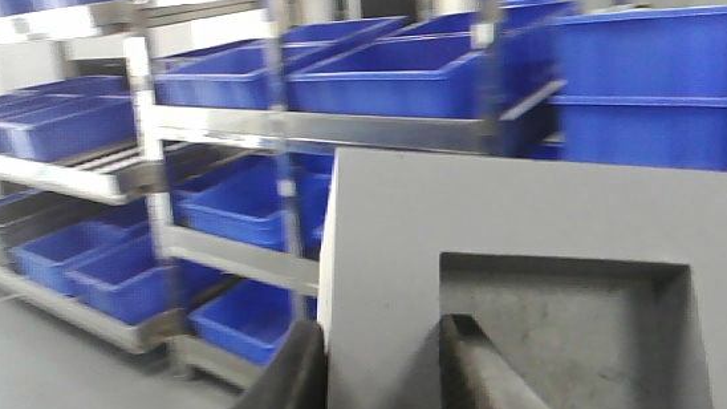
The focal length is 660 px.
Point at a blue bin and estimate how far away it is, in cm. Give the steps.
Position in the image: (698, 52)
Edge pixels: (672, 9), (672, 96)
Size in the image = 96 - 9 = 87 px
Real size ≈ 15.4 cm
Distance from the camera = focal length * real size / size in the image = 660 * 15.4 / 87 = 116.8 cm
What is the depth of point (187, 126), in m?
2.14
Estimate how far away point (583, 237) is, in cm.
18.4
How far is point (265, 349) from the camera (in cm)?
207.4
